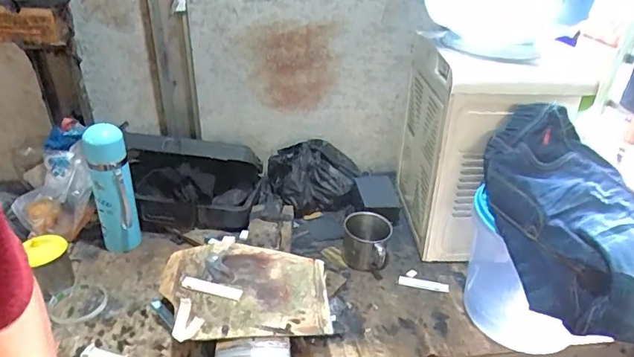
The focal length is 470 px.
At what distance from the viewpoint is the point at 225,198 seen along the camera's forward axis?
0.86 metres

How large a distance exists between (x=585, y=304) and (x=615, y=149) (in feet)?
5.84

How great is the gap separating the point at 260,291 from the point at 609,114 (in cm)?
203.5

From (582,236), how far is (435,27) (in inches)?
18.07

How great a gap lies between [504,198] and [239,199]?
1.526ft

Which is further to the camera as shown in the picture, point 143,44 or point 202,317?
point 143,44

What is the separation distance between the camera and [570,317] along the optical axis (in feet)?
1.75

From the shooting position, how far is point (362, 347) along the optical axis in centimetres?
68.9

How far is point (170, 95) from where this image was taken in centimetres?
105.4

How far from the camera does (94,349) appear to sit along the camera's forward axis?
67.0cm

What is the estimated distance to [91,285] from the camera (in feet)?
2.56

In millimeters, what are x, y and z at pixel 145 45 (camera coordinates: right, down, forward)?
(-363, -281, 1005)

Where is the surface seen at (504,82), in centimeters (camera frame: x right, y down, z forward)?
(27.9, -14.3, 70.5)

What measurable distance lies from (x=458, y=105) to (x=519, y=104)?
0.09m

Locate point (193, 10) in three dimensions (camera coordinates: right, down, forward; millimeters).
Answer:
(-253, -345, 975)

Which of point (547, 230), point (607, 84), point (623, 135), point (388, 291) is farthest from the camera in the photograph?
point (607, 84)

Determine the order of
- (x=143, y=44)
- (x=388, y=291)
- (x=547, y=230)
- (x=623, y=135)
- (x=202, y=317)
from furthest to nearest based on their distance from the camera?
(x=623, y=135), (x=143, y=44), (x=388, y=291), (x=202, y=317), (x=547, y=230)

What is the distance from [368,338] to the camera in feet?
2.32

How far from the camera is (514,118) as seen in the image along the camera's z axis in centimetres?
70.7

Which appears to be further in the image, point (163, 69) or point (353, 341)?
point (163, 69)

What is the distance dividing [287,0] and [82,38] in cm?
42.7

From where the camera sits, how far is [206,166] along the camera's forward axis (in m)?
0.85

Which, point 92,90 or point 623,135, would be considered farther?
point 623,135
